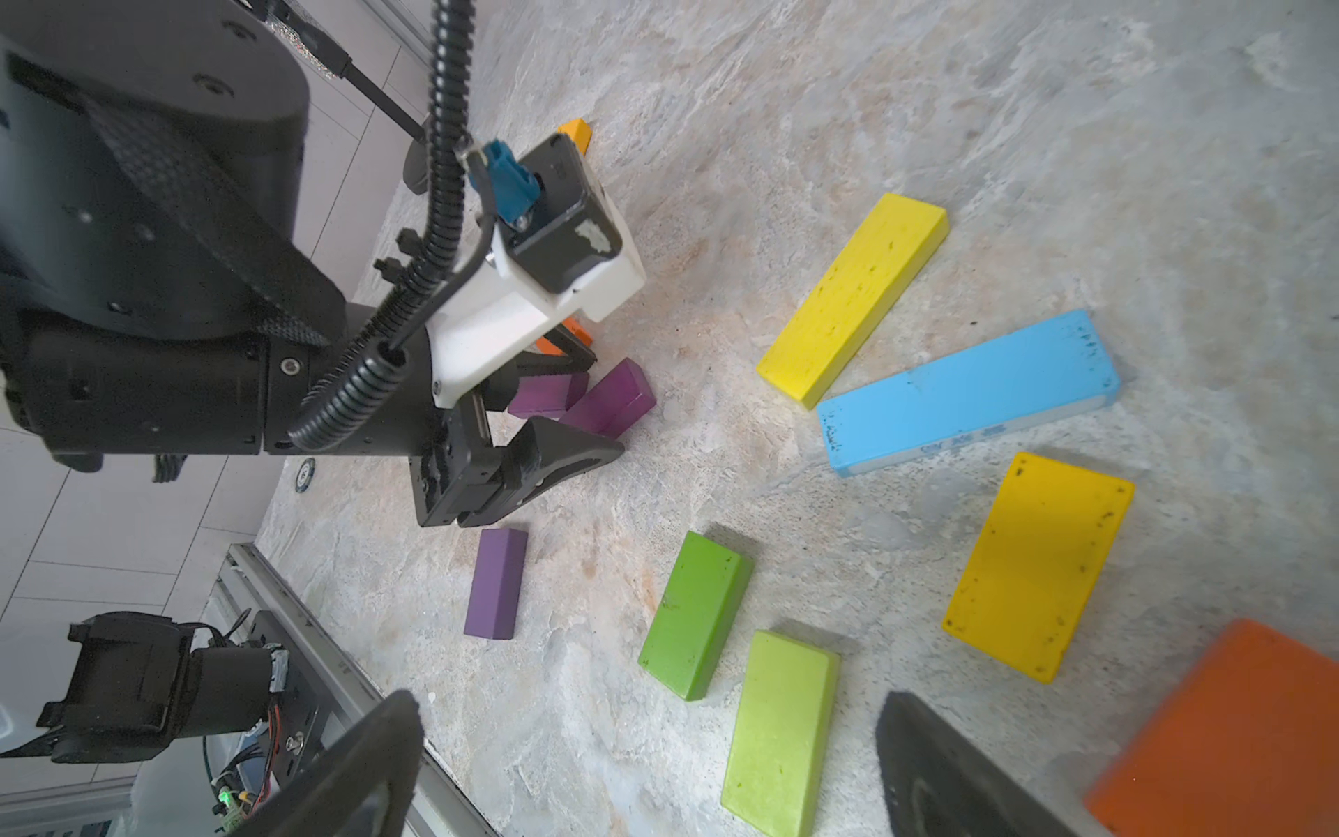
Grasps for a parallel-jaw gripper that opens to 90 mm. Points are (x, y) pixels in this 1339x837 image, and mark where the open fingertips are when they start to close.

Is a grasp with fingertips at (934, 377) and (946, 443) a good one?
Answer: No

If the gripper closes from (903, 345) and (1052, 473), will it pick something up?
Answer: No

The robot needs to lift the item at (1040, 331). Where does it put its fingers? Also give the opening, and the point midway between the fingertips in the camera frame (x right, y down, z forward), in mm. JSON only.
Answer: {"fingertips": [[923, 356], [958, 469]], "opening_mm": 44, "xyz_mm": [110, -12, 177]}

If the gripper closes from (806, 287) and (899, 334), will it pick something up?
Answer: Yes

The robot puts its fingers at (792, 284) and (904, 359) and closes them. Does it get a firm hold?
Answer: Yes

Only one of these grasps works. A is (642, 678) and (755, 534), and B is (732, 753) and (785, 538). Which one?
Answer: A

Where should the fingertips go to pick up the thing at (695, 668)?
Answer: [[637, 677], [763, 535]]

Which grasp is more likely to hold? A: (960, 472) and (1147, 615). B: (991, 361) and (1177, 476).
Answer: A

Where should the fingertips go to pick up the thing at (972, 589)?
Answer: [[941, 527], [1139, 611]]

